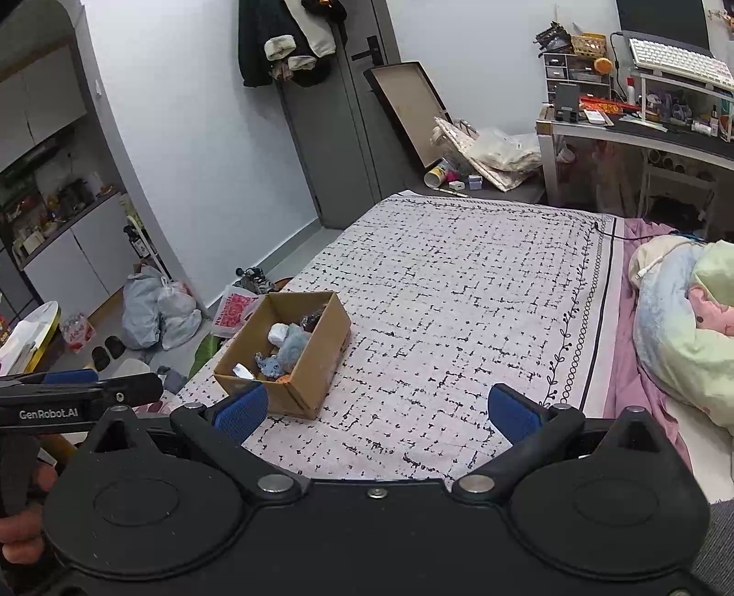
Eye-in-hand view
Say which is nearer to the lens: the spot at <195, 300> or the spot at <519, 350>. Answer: spot at <519, 350>
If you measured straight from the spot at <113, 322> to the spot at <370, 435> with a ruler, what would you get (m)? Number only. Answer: 2.31
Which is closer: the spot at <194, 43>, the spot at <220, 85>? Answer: spot at <194, 43>
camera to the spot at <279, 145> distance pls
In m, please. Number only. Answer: 1.71
